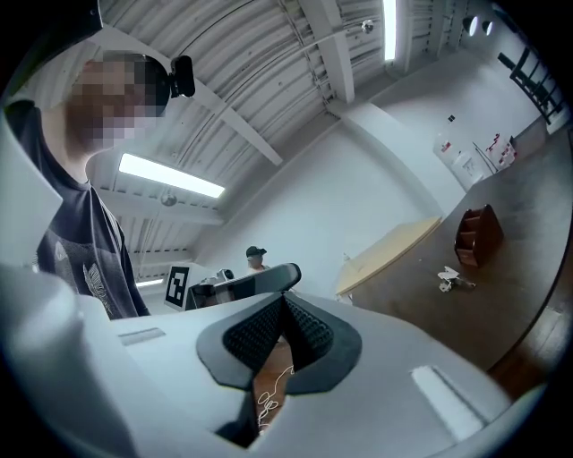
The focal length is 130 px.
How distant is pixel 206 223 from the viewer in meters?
2.27

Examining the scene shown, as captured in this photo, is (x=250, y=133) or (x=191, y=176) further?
(x=250, y=133)

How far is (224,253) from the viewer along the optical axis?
266.5 centimetres

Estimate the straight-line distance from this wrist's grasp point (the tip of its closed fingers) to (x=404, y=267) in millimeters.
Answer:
785

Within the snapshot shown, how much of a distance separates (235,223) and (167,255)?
1.89 meters

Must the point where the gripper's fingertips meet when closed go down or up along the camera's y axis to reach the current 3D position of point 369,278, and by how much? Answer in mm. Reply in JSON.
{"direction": "down", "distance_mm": 311}

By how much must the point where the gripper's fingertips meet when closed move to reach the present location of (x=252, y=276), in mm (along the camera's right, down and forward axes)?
(-29, 1, 33)

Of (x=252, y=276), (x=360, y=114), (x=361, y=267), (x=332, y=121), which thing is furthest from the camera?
(x=332, y=121)

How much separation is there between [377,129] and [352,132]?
1.466 feet

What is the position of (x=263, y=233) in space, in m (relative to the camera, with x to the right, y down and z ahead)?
(-0.399, 0.107, 2.322)

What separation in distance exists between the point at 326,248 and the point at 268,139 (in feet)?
6.30

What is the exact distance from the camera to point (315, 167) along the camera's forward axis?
203.6 cm

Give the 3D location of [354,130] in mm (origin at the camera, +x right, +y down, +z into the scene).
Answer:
(1076, -1528, 1737)

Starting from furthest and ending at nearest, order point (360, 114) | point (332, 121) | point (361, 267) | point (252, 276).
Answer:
point (332, 121) → point (360, 114) → point (361, 267) → point (252, 276)

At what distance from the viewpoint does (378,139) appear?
145.3cm

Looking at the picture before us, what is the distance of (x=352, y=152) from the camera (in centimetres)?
181.4

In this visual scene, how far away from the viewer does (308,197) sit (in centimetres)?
205.9

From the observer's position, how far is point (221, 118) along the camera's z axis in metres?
1.09

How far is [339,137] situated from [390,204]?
132.2cm

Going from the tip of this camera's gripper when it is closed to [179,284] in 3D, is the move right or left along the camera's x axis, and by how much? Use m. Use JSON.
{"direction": "left", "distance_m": 0.130}

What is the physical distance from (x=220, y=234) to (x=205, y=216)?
59.1 cm

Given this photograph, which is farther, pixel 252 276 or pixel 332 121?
pixel 332 121

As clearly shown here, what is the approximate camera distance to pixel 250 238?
2.42 m

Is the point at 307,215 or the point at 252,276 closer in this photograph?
the point at 252,276

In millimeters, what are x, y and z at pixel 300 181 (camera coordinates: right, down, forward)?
(222, -742, 2123)

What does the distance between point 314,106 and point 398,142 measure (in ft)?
4.65

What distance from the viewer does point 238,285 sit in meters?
0.14
